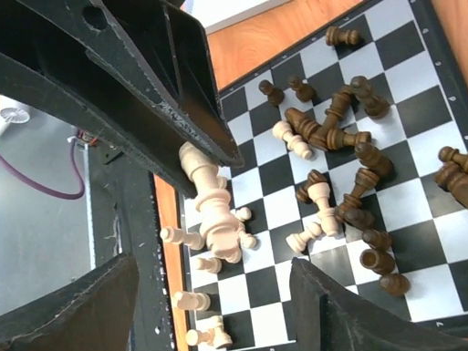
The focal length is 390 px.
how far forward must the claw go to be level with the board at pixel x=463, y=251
6.2 cm
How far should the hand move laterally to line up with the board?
right 15.8 cm
